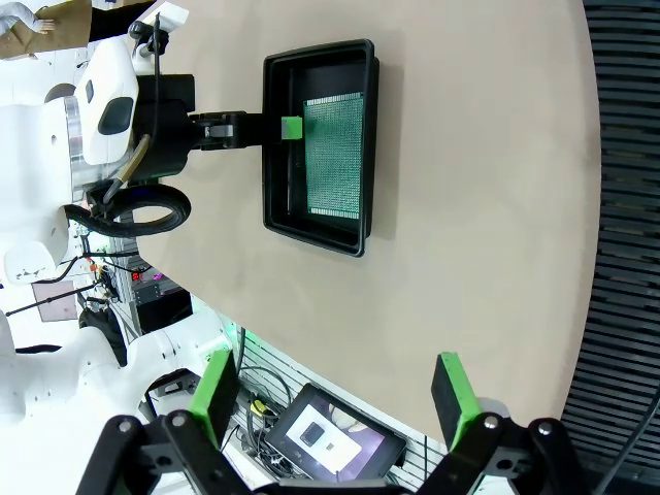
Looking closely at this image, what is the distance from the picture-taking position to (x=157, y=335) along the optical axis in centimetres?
83.2

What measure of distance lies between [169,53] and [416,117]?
0.510 meters

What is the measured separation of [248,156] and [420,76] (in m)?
0.256

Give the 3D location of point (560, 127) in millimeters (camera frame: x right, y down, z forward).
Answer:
(159, -90, 209)

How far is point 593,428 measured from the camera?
0.211 meters

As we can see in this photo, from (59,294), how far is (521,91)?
296.0 cm

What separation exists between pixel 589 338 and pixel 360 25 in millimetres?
323

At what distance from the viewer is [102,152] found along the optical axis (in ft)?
0.694

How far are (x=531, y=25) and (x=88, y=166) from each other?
13.00 inches

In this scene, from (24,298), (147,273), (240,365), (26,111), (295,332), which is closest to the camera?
(26,111)

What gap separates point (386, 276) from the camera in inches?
13.80

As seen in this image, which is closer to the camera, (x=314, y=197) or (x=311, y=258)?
(x=314, y=197)

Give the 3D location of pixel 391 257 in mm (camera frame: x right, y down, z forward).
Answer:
(57, 0, 341)

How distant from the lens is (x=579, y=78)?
0.189 meters

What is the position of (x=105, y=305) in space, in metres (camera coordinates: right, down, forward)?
(-1.272, 0.276, 1.816)

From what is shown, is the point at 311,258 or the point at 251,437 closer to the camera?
the point at 311,258

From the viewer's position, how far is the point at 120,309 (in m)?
1.882

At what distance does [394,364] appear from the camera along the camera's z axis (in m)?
0.371

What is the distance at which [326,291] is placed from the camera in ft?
1.361

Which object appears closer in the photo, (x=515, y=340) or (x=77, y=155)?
(x=77, y=155)

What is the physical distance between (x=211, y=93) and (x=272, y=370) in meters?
0.602

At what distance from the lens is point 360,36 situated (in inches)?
11.71

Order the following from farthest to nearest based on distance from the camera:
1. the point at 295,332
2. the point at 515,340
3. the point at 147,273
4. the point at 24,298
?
the point at 24,298 → the point at 147,273 → the point at 295,332 → the point at 515,340
